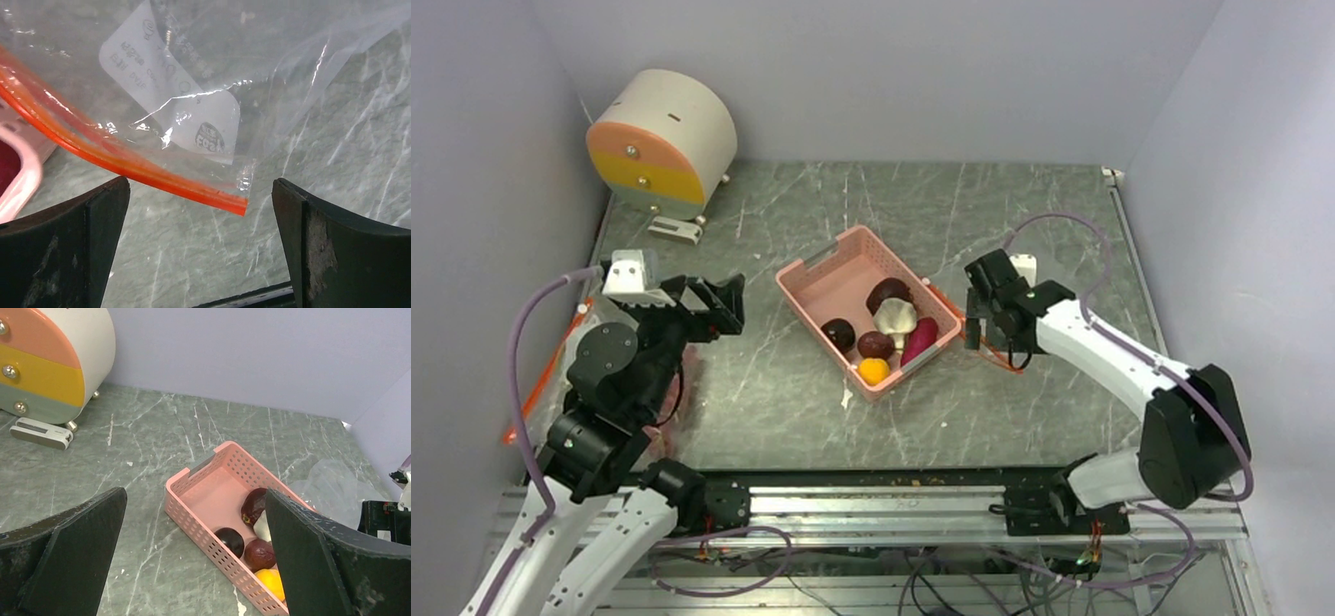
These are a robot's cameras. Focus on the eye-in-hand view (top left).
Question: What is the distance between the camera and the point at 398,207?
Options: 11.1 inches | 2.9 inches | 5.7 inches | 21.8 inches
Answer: 11.1 inches

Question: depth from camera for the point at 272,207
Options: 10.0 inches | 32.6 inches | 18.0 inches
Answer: 10.0 inches

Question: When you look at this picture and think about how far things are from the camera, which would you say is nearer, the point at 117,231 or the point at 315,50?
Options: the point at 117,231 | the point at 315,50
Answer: the point at 117,231

